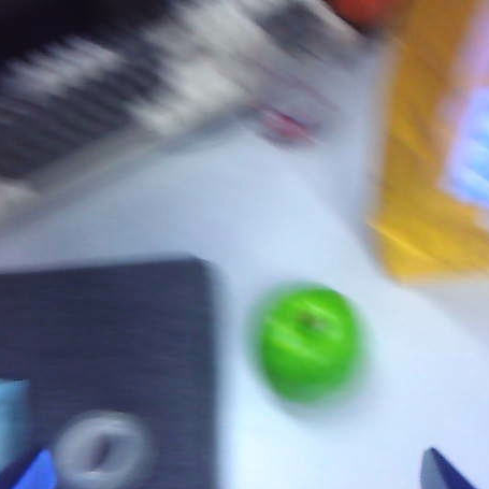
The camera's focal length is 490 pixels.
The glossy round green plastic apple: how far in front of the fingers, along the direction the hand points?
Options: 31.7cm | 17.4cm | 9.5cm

17.4cm

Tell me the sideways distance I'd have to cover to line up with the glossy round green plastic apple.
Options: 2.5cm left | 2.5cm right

2.5cm right

